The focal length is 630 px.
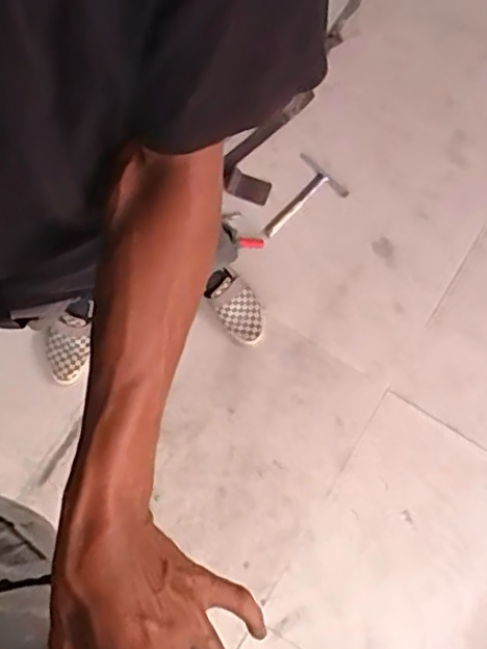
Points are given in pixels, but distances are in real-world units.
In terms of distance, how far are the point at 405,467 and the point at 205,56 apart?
1.245 metres

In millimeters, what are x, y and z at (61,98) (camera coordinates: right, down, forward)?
(-89, -111, 303)

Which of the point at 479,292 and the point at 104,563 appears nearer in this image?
the point at 104,563

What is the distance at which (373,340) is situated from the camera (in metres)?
1.442

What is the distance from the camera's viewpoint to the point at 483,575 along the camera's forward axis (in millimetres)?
1388

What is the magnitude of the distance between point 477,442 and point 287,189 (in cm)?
71.1

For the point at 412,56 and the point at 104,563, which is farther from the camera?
the point at 412,56

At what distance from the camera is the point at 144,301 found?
39.1 cm

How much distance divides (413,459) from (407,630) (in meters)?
0.354

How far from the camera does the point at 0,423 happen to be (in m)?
1.411

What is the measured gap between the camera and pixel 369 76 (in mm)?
1520

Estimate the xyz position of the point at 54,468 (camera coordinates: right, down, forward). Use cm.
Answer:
(-41.5, 31.5, 141.0)

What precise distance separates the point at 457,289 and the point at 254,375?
0.511 metres

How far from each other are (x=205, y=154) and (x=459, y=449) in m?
1.206

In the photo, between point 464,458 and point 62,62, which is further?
point 464,458

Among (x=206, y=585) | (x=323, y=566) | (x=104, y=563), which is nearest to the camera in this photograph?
(x=104, y=563)

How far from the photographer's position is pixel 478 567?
54.75 inches

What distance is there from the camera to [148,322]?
1.290 feet

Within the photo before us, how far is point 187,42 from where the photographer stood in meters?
0.300

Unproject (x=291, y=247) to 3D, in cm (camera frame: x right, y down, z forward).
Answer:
(11.2, -18.1, 145.5)

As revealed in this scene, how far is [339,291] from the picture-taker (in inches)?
56.89

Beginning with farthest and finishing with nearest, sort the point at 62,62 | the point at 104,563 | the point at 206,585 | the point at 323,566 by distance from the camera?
the point at 323,566
the point at 206,585
the point at 104,563
the point at 62,62

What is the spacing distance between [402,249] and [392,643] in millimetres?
853
